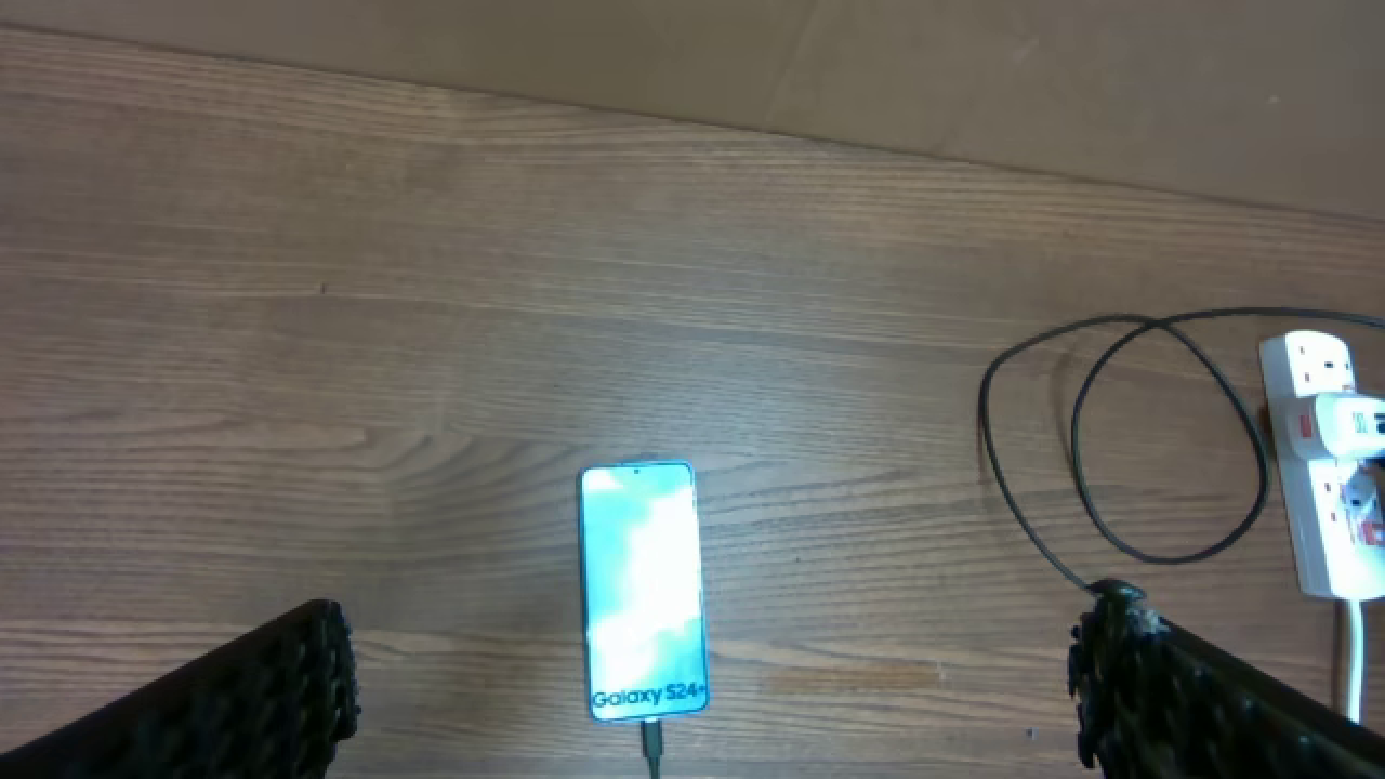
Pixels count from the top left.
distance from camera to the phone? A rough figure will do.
Approx. 0.46 m

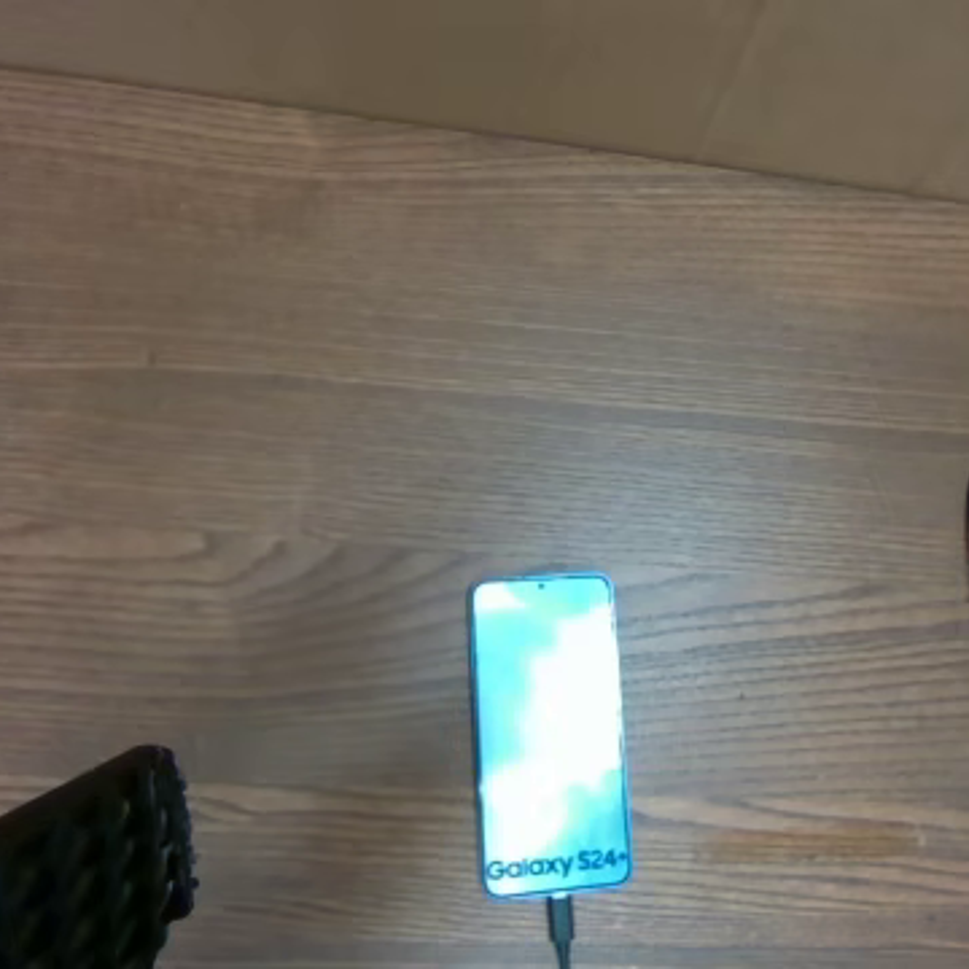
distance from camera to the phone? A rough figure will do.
Approx. 0.46 m

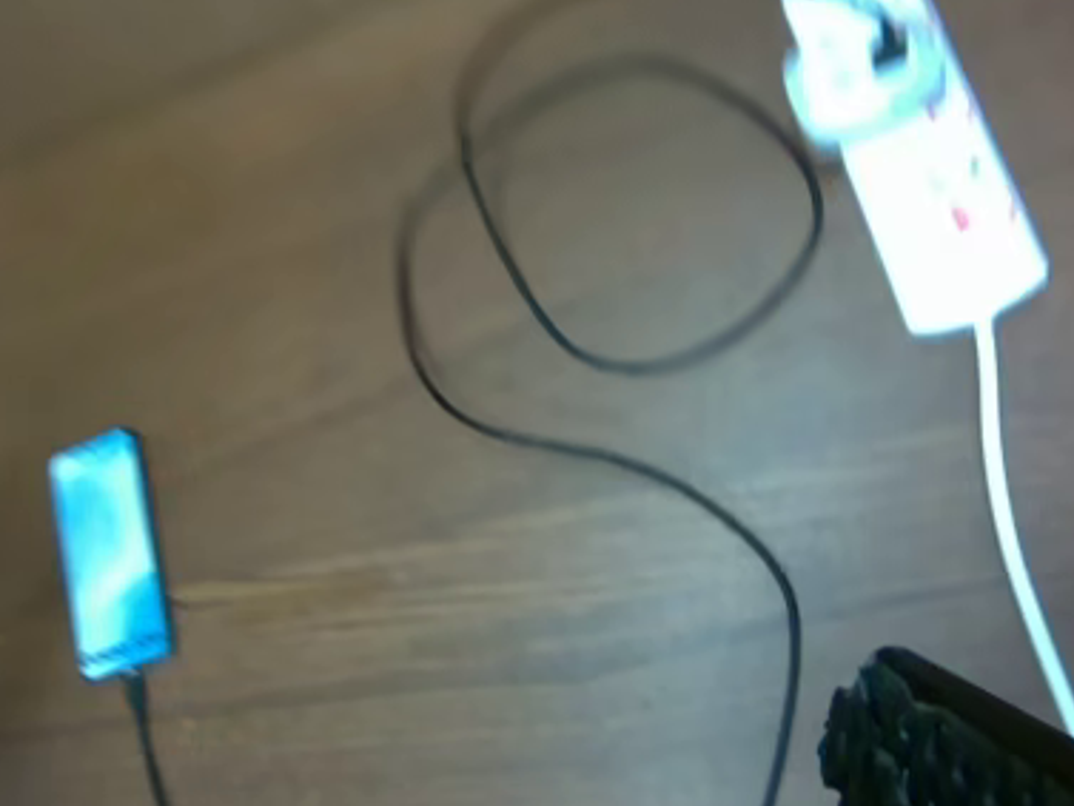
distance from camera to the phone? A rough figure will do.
Approx. 0.65 m

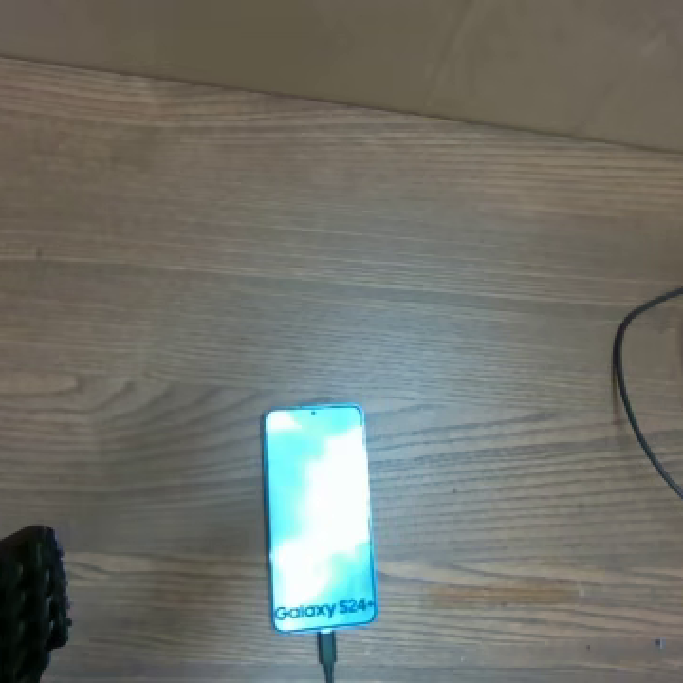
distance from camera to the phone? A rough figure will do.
Approx. 0.46 m

